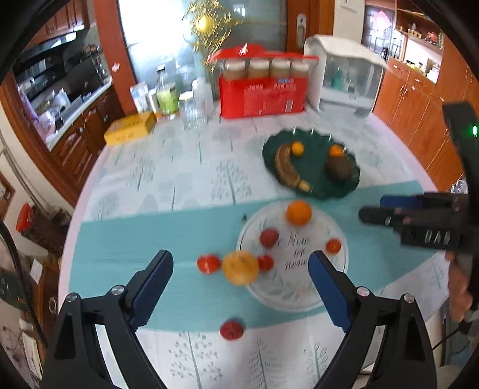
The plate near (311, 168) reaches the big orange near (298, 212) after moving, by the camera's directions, 2.6 inches to the left, 3.9 inches down and 3.7 inches back.
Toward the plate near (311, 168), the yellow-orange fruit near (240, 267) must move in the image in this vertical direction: up.
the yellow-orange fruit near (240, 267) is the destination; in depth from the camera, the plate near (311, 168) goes closer
